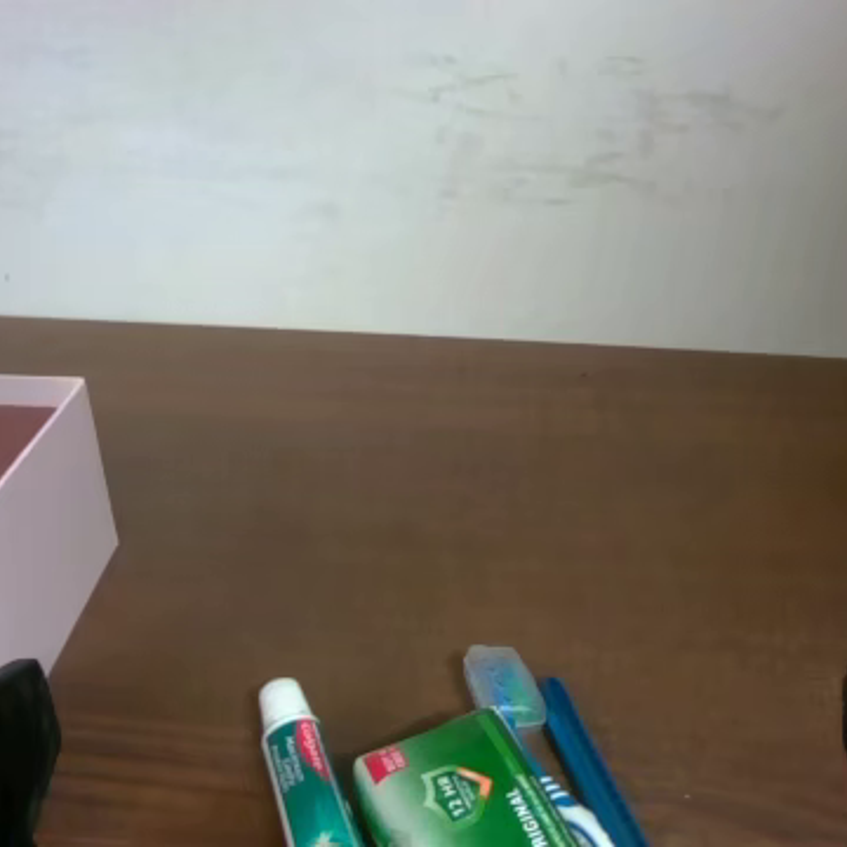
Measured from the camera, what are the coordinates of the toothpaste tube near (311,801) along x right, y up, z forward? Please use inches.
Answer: [-1.4, -4.8, 9.6]
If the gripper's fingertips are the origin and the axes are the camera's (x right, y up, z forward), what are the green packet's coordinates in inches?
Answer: [0.3, -3.2, 5.8]
